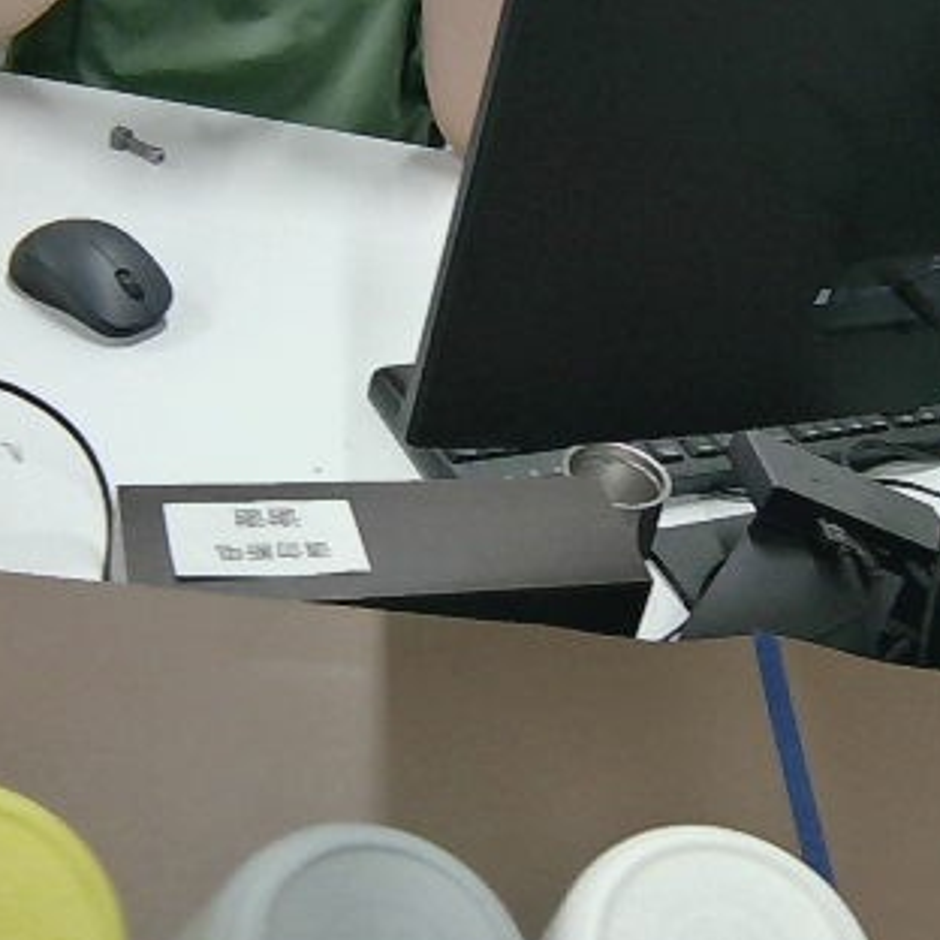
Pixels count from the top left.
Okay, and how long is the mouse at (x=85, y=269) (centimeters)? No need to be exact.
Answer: I make the mouse at (x=85, y=269) about 10 cm.
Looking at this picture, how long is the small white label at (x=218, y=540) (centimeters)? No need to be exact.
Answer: 8 cm, roughly.
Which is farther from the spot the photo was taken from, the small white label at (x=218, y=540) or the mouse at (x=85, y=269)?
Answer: The mouse lies farther out.
